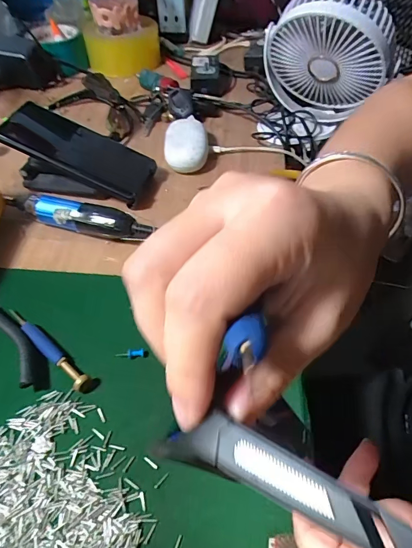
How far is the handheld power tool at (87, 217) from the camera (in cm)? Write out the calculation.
Edges: (19, 206), (153, 232)
Actual size across the view ≈ 14.6 cm
Size in the image = √((153 - 19)² + (232 - 206)²) = 136 px
Focal length ≈ 380 px
Distance from the camera = focal length × actual size / size in the image = 380 × 14.6 / 136 = 40.8 cm
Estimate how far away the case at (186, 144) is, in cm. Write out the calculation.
Edges: (189, 116), (189, 174)
Actual size across the view ≈ 7.6 cm
Size in the image = 174 - 116 = 58 px
Distance from the camera = focal length × actual size / size in the image = 380 × 7.6 / 58 = 49.8 cm
